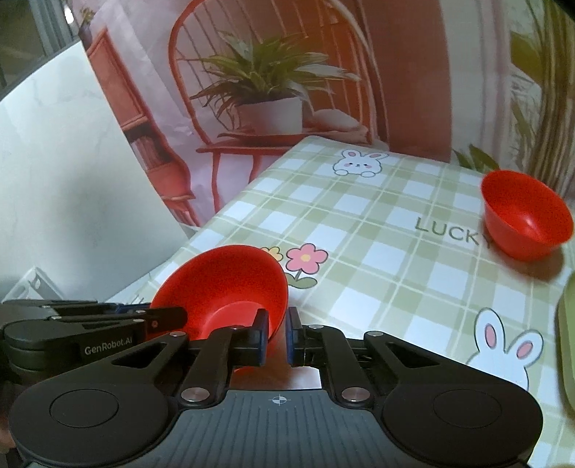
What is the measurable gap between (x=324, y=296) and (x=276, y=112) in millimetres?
400

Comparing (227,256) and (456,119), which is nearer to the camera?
(227,256)

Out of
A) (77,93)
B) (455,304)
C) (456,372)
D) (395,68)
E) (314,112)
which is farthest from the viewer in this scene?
(77,93)

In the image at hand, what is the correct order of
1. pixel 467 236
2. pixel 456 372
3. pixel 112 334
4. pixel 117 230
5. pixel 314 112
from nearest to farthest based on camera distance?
1. pixel 456 372
2. pixel 112 334
3. pixel 467 236
4. pixel 314 112
5. pixel 117 230

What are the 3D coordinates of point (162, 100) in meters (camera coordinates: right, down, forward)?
(-0.297, -0.328, 0.556)

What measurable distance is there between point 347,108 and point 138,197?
0.842m

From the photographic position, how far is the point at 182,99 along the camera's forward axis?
541 millimetres

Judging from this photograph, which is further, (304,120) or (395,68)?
(304,120)

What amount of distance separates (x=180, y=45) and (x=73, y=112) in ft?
1.879

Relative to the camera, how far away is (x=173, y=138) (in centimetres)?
65.2

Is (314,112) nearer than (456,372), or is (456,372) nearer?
(456,372)

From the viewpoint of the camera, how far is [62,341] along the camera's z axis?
86 mm

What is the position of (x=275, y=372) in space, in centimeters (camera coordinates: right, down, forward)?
(-0.9, 10.9, 19.8)

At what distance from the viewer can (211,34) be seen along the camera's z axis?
387mm

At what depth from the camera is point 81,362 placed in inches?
3.70

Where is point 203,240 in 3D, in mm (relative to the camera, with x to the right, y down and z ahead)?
(-106, 7, 338)

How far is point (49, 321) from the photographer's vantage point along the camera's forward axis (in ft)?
0.325

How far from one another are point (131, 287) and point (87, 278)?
0.704 feet

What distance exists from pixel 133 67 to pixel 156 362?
704 mm

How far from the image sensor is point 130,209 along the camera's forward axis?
3.077 feet

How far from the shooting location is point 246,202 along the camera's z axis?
37.9cm

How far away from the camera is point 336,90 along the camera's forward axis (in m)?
0.411

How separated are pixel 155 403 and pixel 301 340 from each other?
0.196 ft
